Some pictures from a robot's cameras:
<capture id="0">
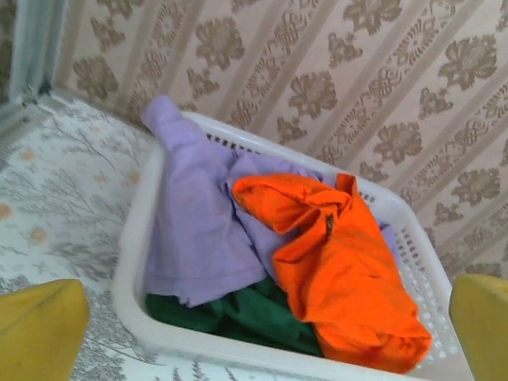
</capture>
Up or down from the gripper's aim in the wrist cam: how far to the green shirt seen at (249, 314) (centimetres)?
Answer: Nudge it 18.3 centimeters down.
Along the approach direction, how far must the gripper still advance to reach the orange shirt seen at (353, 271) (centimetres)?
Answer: Something like 17.9 centimeters.
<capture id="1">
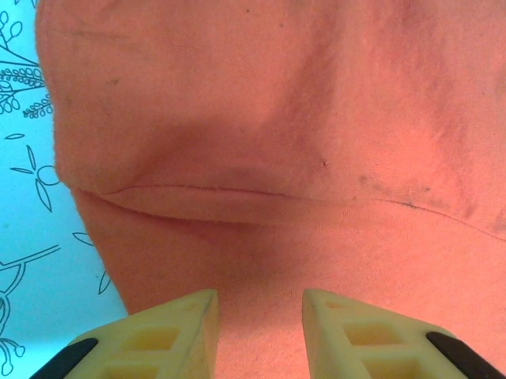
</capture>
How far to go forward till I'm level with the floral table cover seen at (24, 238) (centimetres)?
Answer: About 1.0 centimeters.
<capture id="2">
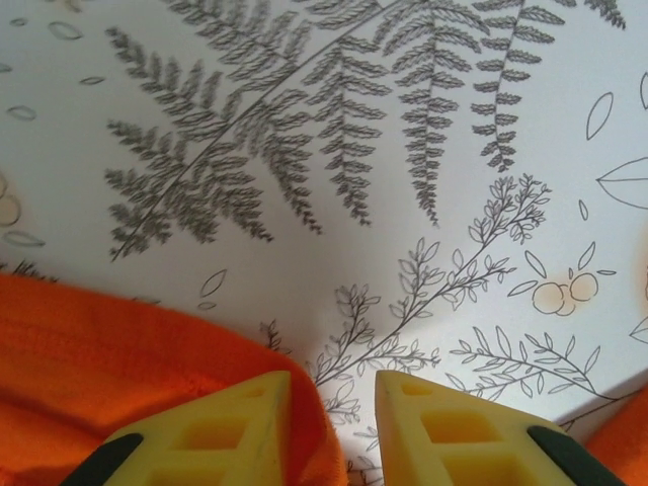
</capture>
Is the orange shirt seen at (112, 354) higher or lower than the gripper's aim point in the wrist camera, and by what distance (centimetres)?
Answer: Should be 0.1 centimeters up.
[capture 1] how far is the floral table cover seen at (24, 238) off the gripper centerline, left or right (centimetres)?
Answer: 7.5 centimeters to the left to line up with the floral table cover seen at (24, 238).
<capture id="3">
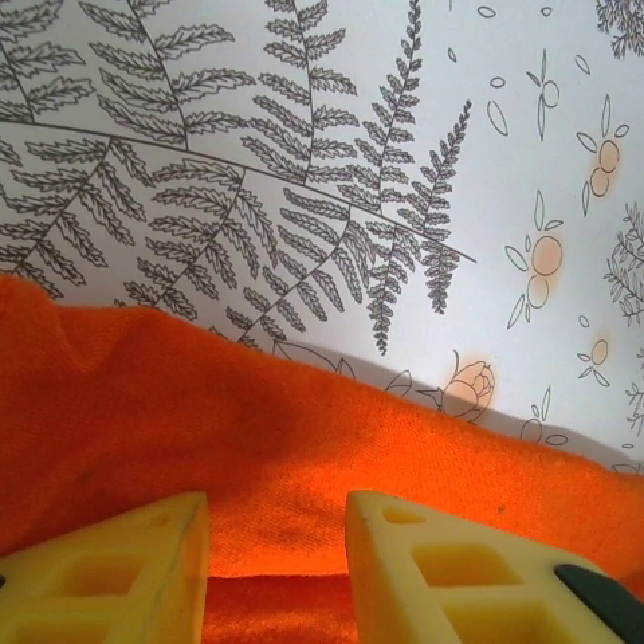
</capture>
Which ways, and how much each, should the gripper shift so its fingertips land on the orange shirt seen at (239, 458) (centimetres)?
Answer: You'd move 0.7 centimeters to the left, 0.7 centimeters up and 0.6 centimeters forward.
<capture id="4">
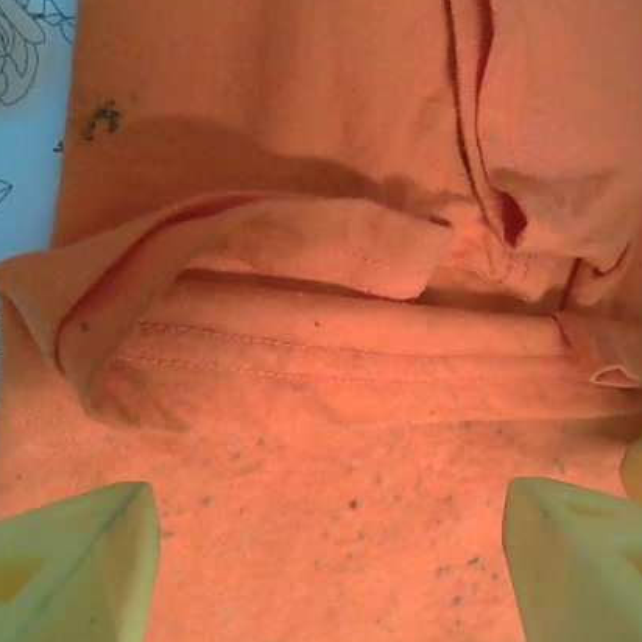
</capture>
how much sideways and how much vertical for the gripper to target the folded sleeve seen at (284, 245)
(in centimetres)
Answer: I'd say 1.0 centimeters to the left and 1.9 centimeters up.
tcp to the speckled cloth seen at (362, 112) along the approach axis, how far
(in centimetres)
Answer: Around 9.1 centimeters forward.
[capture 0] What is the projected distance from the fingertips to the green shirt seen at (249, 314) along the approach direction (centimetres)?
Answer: Approx. 15.3 centimeters.
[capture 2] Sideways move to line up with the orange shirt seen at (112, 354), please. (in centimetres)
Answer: 5.8 centimeters to the left to line up with the orange shirt seen at (112, 354).
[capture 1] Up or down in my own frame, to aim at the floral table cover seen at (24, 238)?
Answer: Up, toward the floral table cover seen at (24, 238).
